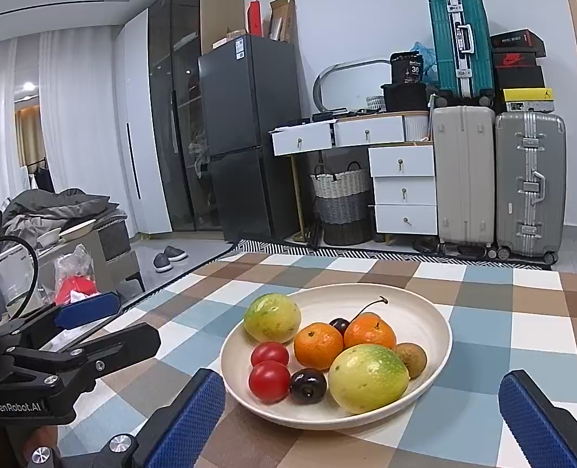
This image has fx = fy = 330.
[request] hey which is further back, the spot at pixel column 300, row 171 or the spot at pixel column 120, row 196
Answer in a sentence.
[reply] Between the spot at pixel column 300, row 171 and the spot at pixel column 120, row 196, the object deeper in the scene is the spot at pixel column 120, row 196.
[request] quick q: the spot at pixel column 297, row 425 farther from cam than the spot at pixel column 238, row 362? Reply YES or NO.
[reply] NO
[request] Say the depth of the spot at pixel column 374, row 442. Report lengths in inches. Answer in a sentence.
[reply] The z-distance from the camera to the spot at pixel column 374, row 442 is 7.0in.
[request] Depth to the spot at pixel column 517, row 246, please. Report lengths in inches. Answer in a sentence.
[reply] From where the picture was taken, the spot at pixel column 517, row 246 is about 52.5in away.
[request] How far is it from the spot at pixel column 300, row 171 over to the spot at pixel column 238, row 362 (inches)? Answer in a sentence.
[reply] The Euclidean distance from the spot at pixel column 300, row 171 to the spot at pixel column 238, row 362 measures 80.9in.
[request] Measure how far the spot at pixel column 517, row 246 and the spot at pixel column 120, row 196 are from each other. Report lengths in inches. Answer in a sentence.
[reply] Between the spot at pixel column 517, row 246 and the spot at pixel column 120, row 196, the distance is 144.9in.
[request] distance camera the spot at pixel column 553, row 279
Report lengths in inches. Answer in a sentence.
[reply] From where the picture was taken, the spot at pixel column 553, row 279 is about 12.5in away.
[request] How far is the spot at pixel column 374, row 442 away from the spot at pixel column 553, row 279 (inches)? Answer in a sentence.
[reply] The spot at pixel column 374, row 442 and the spot at pixel column 553, row 279 are 12.7in apart.
